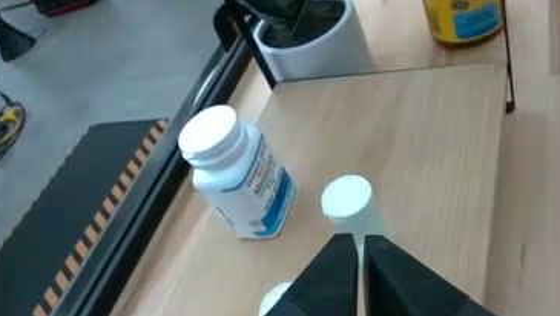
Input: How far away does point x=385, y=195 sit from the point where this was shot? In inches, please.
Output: 12.6 inches
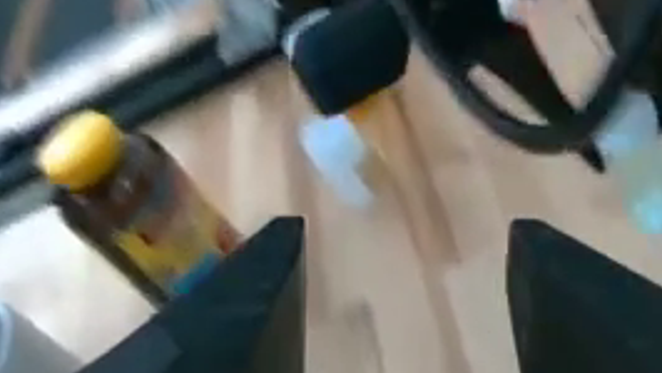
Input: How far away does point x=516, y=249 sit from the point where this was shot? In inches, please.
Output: 4.0 inches
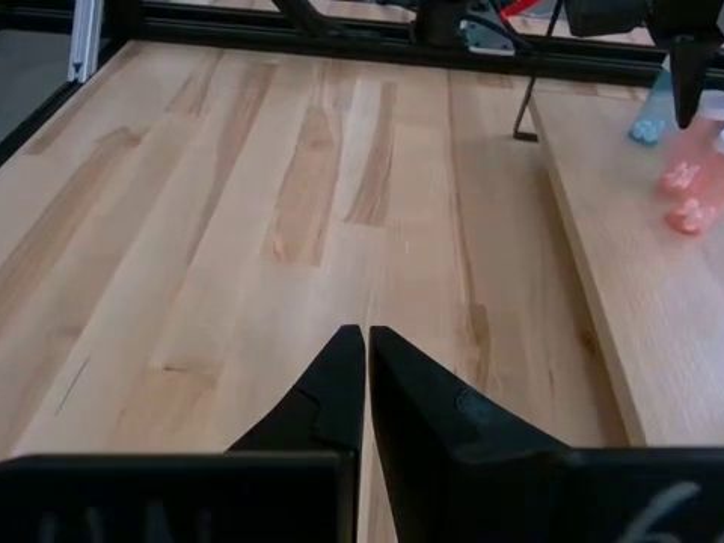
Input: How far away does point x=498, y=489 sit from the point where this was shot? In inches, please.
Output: 1.8 inches
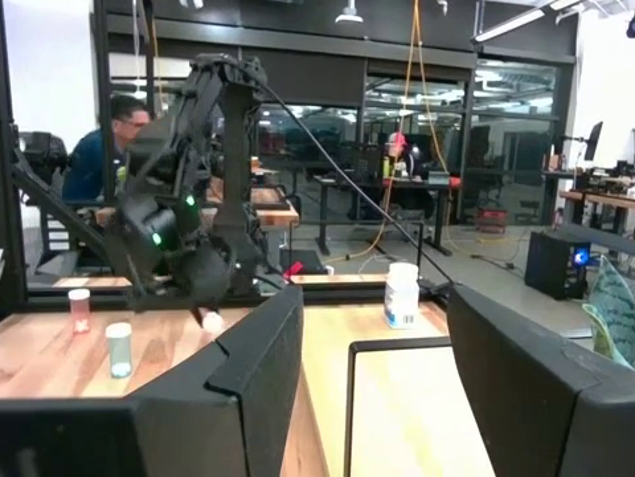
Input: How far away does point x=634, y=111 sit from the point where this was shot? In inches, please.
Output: 163.6 inches
